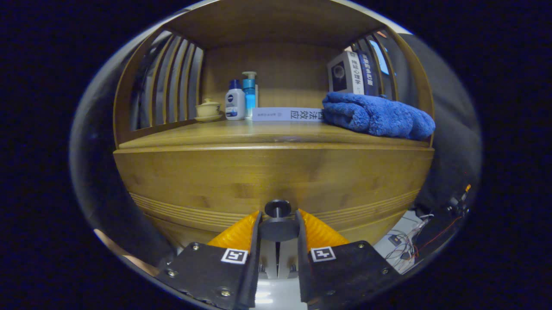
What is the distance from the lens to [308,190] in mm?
139

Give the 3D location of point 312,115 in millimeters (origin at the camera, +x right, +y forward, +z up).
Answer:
(71, 290, 115)

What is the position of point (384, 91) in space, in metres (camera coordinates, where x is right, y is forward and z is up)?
(0.249, 0.223, 0.188)

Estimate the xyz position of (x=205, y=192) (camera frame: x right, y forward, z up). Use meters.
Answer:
(-0.081, 0.134, -0.039)

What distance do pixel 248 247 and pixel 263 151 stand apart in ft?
0.296

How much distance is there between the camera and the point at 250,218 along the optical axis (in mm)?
123

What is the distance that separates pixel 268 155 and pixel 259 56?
0.480 m

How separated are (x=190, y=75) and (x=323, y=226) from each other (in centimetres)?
54.2

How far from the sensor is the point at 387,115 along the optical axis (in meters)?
0.120

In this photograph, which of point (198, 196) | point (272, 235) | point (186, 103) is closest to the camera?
point (272, 235)

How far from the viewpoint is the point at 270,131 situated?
0.145 metres

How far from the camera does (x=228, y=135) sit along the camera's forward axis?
0.129 metres

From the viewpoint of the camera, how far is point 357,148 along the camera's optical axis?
0.128m

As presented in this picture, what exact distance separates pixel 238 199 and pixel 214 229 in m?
0.069

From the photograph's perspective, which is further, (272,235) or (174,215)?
(174,215)

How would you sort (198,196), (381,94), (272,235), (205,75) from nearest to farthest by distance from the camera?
(272,235), (198,196), (381,94), (205,75)

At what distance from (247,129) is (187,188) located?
110 millimetres

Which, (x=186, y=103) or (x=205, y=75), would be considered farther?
(x=205, y=75)

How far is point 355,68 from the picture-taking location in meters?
0.238

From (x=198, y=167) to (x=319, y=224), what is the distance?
131 mm

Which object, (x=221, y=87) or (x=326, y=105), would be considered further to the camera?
(x=221, y=87)

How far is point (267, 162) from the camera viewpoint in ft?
0.415

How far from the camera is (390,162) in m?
0.136
